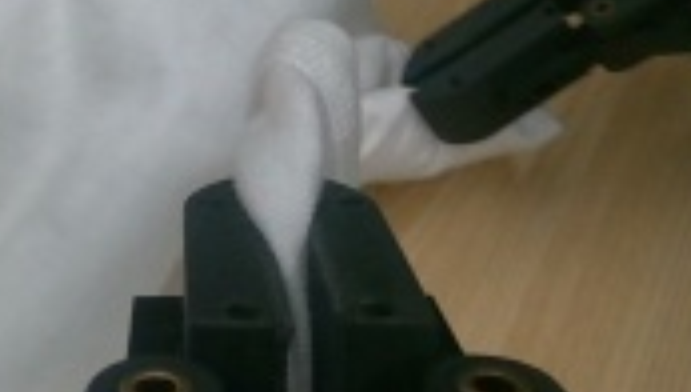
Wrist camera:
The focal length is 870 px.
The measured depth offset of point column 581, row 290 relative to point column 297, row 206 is 6.1 in.
